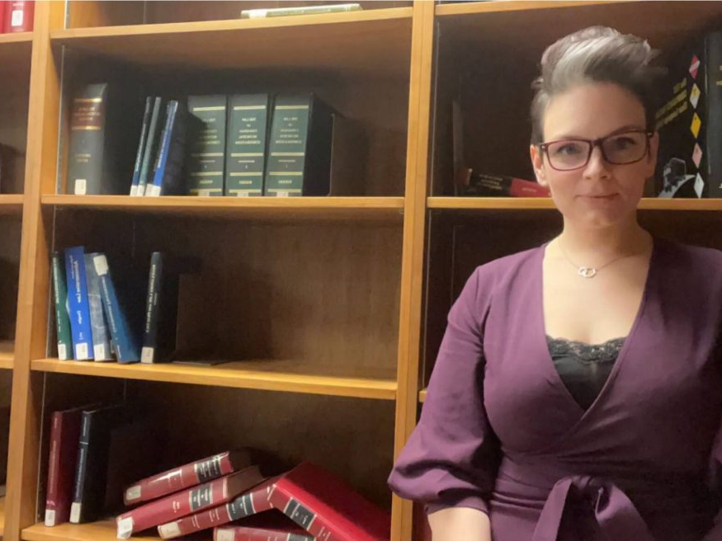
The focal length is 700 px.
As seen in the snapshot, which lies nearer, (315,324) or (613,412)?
(613,412)

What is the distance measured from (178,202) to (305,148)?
262 mm

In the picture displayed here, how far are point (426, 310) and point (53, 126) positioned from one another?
2.80 ft

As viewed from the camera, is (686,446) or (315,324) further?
(315,324)

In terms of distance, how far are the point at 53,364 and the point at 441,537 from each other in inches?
33.6

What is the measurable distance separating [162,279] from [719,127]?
1.06 m

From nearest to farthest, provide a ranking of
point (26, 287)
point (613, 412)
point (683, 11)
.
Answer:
point (613, 412), point (683, 11), point (26, 287)

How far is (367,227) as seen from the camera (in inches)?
61.8

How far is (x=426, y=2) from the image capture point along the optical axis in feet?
3.93

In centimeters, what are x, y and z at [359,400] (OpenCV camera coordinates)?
(0, 29, 156)

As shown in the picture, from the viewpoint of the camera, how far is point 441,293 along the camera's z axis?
4.30ft

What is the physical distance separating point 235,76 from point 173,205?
410 millimetres

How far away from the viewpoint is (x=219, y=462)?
1.35 meters

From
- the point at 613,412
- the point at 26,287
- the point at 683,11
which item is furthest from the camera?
the point at 26,287

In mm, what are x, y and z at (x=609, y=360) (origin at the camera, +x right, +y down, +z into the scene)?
(320, 116, 896)

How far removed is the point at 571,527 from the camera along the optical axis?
91 cm

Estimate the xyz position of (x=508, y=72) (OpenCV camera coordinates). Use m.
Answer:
(0.31, -0.41, 1.45)

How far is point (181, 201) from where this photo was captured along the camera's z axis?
1326 millimetres

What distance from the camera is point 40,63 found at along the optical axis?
1426mm

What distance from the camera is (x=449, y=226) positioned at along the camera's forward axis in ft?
4.47

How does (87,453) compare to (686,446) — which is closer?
(686,446)

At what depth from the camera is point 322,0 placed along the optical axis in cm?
165

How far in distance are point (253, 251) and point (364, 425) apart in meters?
0.47
